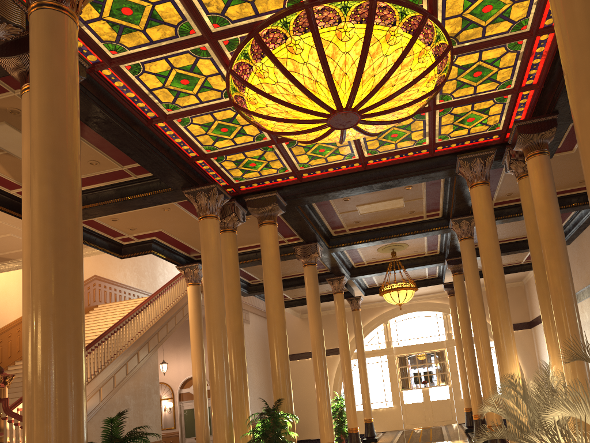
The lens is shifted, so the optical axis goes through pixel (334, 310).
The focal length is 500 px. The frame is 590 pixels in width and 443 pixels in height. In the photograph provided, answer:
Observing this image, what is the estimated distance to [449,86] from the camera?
7.20 metres

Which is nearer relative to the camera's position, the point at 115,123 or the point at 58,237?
the point at 58,237

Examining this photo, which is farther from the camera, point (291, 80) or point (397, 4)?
point (291, 80)

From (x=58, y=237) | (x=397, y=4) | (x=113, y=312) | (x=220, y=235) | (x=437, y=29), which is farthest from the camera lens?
(x=113, y=312)

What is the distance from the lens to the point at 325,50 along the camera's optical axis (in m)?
5.61

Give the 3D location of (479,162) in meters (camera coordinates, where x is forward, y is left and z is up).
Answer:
(8.75, -2.50, 2.58)

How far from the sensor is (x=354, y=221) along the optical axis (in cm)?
1244

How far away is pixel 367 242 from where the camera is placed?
1333 cm

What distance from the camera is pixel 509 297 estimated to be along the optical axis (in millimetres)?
24221

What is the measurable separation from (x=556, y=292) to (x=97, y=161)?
24.8 ft

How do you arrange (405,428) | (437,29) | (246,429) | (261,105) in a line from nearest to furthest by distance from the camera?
1. (437,29)
2. (261,105)
3. (246,429)
4. (405,428)

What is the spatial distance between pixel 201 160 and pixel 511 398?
6.54 m

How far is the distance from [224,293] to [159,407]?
22.6 ft

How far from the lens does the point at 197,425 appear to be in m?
12.7

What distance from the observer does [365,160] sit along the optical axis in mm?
9087

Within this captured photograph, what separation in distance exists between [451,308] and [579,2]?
56.6ft

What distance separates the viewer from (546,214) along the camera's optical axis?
7.69 meters

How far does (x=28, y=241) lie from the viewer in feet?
15.4

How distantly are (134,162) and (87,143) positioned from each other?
87cm

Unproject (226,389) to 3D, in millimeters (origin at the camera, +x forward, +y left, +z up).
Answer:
(8346, 1777, -1311)

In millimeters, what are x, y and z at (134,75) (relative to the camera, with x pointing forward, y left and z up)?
(6166, 2501, 2889)

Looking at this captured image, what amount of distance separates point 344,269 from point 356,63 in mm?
10267

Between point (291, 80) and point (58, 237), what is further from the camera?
point (291, 80)
